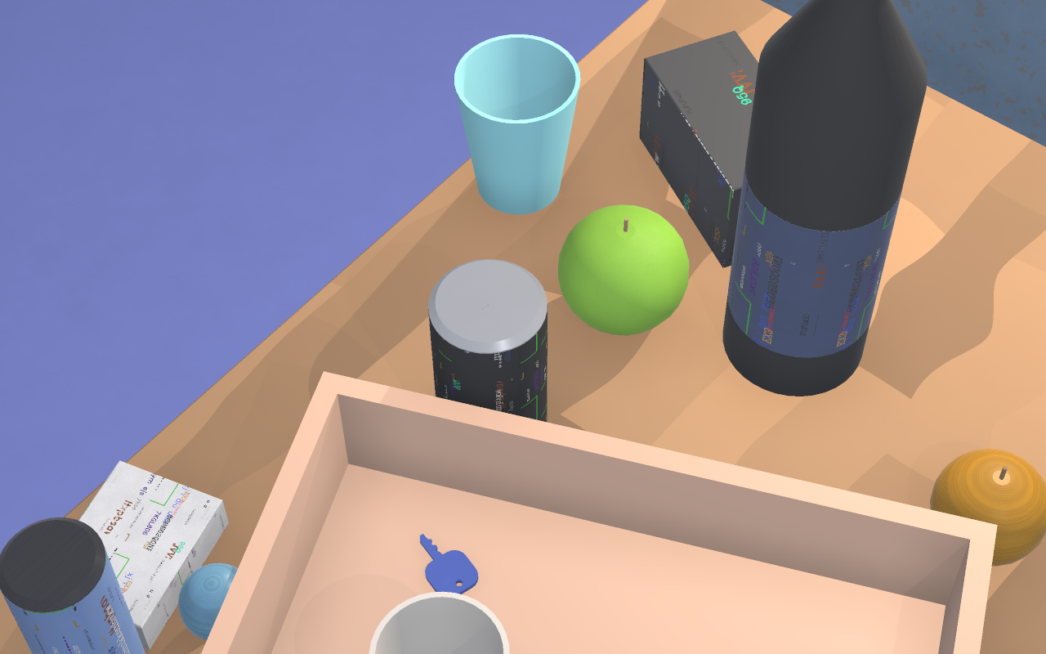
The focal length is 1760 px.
Determine the additional camera distance of point (178, 73) over the key at (449, 569).
=> 159.2 centimetres
Determine the additional camera distance of the cup at (517, 91) over the box at (154, 539).
=> 17.3 centimetres
Determine the additional camera distance of point (459, 154) over the can at (490, 338).
=> 153.3 centimetres
Determine the additional camera distance of point (222, 4) over point (653, 627).
=> 170.2 centimetres
